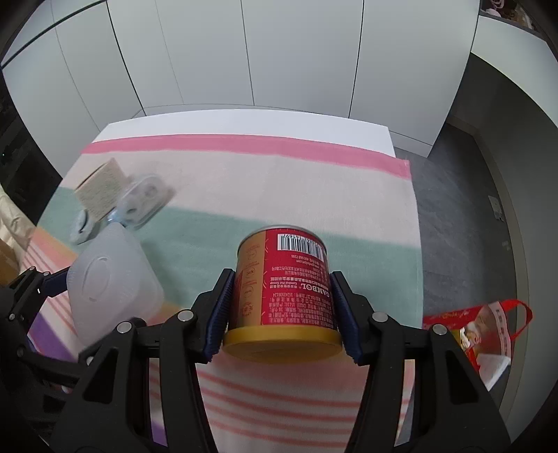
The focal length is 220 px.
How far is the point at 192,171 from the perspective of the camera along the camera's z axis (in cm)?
21.3

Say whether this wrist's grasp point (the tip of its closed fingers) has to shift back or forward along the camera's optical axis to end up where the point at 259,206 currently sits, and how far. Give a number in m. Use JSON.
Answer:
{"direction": "forward", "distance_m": 0.056}

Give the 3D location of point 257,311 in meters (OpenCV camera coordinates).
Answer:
(-0.009, 0.037, 0.080)

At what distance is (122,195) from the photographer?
172 millimetres

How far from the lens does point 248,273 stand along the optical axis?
97 mm

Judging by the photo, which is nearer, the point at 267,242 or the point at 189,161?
the point at 267,242

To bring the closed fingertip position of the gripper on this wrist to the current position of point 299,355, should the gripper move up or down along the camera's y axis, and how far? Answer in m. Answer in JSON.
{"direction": "down", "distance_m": 0.027}

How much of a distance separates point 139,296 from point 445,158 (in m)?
1.289

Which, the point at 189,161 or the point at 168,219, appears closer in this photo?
the point at 168,219

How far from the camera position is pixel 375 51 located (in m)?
0.559

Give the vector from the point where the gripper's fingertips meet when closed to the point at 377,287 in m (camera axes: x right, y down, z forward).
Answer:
(0.072, 0.014, 0.014)

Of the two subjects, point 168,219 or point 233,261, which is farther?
point 168,219

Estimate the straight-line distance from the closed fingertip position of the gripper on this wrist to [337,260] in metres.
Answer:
0.051

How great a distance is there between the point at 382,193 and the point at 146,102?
155.8 centimetres

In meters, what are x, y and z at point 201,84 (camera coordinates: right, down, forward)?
(-0.411, -0.712, 0.913)

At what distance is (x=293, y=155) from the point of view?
0.713ft

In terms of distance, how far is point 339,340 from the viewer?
79 mm

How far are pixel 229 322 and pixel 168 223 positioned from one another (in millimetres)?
129

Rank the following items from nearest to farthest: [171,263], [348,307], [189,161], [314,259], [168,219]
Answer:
1. [348,307]
2. [314,259]
3. [171,263]
4. [168,219]
5. [189,161]

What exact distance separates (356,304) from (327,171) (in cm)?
14.6

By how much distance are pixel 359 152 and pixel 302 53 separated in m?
0.745

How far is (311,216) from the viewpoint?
17.8 centimetres

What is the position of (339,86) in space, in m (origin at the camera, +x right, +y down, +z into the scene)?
(0.249, -0.557, 0.751)

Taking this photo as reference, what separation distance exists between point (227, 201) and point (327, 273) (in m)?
0.118

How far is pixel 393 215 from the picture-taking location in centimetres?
17.4

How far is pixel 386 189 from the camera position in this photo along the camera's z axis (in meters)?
0.189

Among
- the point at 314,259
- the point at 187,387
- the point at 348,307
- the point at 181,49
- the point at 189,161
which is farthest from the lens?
the point at 181,49
